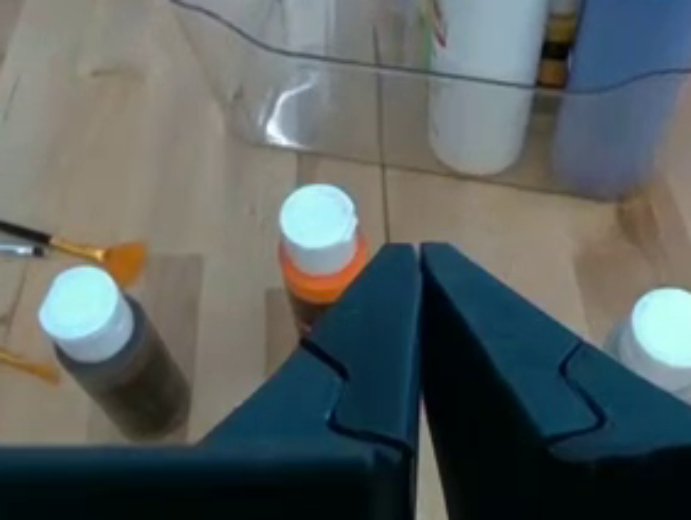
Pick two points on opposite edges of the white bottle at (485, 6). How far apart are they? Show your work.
True span ≈ 4.2 cm
Opposite edges: (440, 5), (545, 8)
Span in pixels = √((545 - 440)² + (8 - 5)²) = 105 px
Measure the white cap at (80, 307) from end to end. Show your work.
True span ≈ 3.1 cm
Opposite edges: (55, 281), (120, 347)
Span in pixels = √((120 - 55)² + (347 - 281)²) = 93 px
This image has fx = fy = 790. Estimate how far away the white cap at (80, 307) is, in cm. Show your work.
Depth = focal length · true span / span in pixels = 790 · 3.1 / 93 = 26.3 cm
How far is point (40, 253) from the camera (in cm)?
39.0
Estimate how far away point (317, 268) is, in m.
0.28
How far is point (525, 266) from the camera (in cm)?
37.3
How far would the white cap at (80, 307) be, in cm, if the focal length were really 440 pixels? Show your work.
Depth = focal length · true span / span in pixels = 440 · 3.1 / 93 = 14.7 cm
